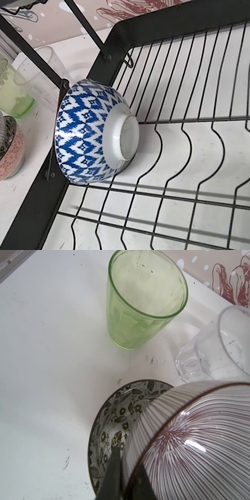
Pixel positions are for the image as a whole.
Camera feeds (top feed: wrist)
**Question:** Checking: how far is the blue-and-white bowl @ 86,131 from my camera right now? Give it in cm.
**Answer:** Roughly 28.3 centimetres from the viewpoint.

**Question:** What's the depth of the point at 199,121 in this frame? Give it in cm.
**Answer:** Estimated at 31.7 centimetres.

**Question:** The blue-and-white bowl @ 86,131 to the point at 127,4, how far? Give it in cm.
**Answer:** ~40.4 centimetres

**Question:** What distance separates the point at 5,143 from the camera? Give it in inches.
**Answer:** 16.9 inches or so.

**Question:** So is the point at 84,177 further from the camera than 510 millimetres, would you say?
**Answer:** No

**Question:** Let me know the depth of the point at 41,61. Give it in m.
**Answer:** Roughly 0.325 metres.

